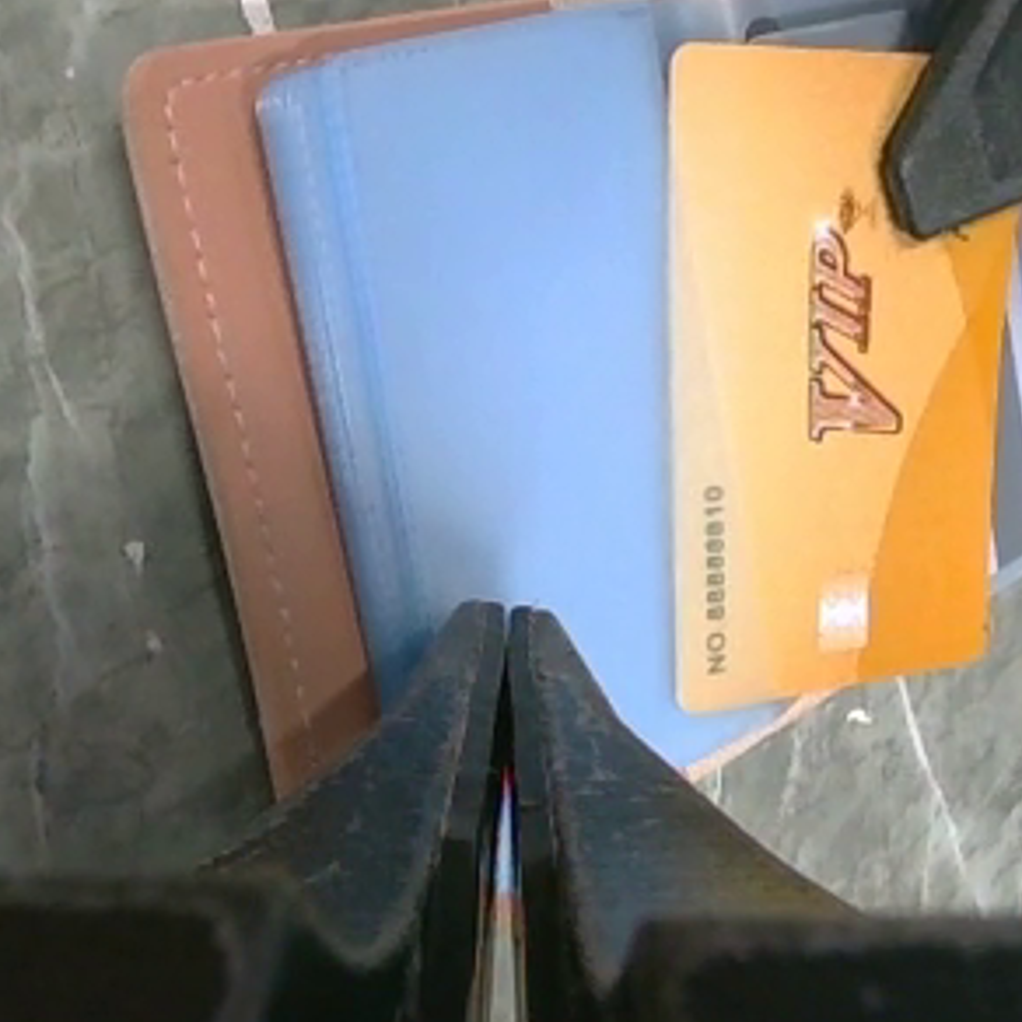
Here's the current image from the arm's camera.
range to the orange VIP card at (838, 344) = 18.2 centimetres
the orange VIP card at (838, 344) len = 8.5 centimetres
